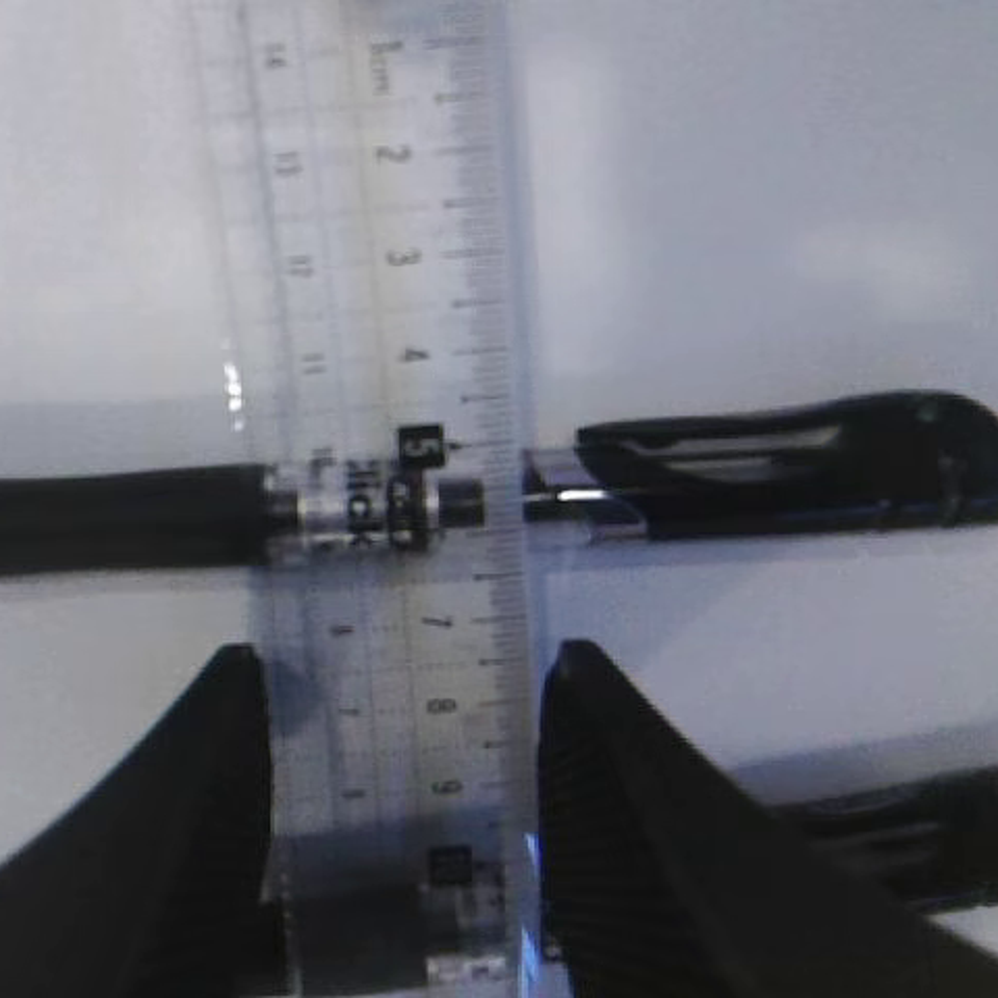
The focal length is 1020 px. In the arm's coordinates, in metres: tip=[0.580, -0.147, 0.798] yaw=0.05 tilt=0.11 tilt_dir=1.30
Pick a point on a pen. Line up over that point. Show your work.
Pen: pixel (893, 458)
Going straight down, the gripper lands at: (399, 673)
Gap right in the picture: about 0.054 m
Gap up in the picture: about 0.026 m
Picture right, in the arm's axes = (cos(yaw), sin(yaw)) = (cos(0.05), sin(0.05)) = (0.999, 0.050)
Picture up, in the arm's axes = (-sin(yaw), cos(yaw)) = (-0.050, 0.999)
Move = gap right * picture right + gap up * picture up = 0.054 * (0.999, 0.050) + 0.026 * (-0.050, 0.999) = (0.053, 0.029) m
New position = tip + move = (0.580, -0.147) + (0.053, 0.029) = (0.633, -0.118) m
Distance to move = sqrt(0.053^2 + 0.029^2) = 0.060 m
Already lined up (within 0.02 m)? 0.060 >= 0.02, so no
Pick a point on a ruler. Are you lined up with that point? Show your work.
Ruler: pixel (356, 113)
Going straight down, the gripper lands at: (399, 673)
Gap right in the picture: about -0.005 m
Gap up in the picture: about 0.062 m
Picture right, in the arm's axes = (cos(yaw), sin(yaw)) = (cos(0.05), sin(0.05)) = (0.999, 0.050)
Picture up, in the arm's axes = (-sin(yaw), cos(yaw)) = (-0.050, 0.999)
Move = gap right * picture right + gap up * picture up = -0.005 * (0.999, 0.050) + 0.062 * (-0.050, 0.999) = (-0.008, 0.062) m
New position = tip + move = (0.580, -0.147) + (-0.008, 0.062) = (0.572, -0.085) m
Distance to move = sqrt((-0.008)^2 + 0.062^2) = 0.063 m
Lined up (within 0.02 m)? 0.063 >= 0.02, so no
